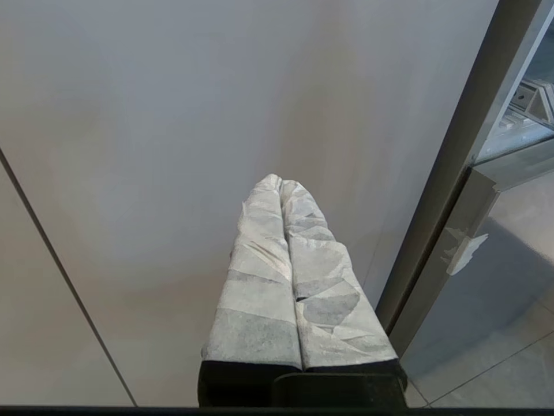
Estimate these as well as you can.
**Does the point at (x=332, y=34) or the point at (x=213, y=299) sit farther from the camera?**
point at (x=213, y=299)

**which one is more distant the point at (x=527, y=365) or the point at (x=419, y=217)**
point at (x=527, y=365)

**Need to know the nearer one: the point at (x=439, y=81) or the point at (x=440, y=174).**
point at (x=439, y=81)

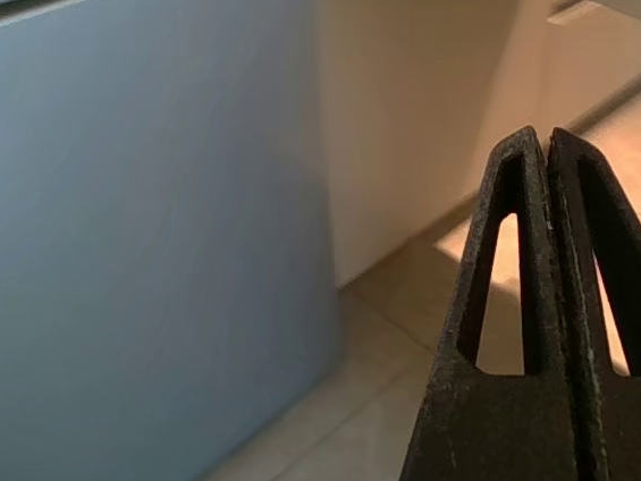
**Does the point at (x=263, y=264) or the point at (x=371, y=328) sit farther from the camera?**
point at (x=371, y=328)

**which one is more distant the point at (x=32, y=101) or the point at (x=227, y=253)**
point at (x=227, y=253)

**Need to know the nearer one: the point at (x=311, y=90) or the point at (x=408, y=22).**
point at (x=311, y=90)

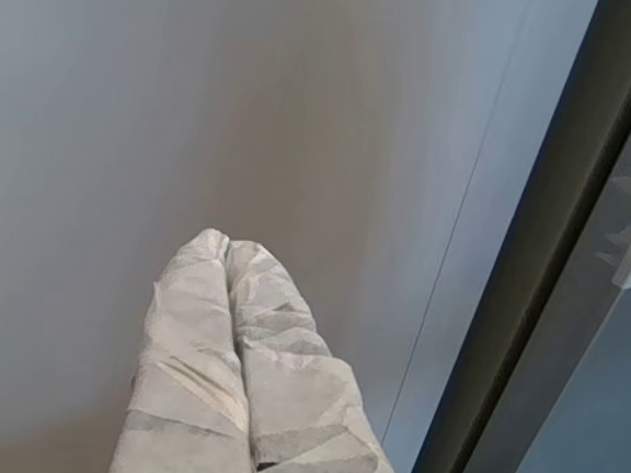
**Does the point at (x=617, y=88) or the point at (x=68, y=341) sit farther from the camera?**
point at (x=617, y=88)

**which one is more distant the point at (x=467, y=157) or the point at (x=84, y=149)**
point at (x=467, y=157)

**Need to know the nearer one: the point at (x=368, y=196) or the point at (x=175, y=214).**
point at (x=175, y=214)

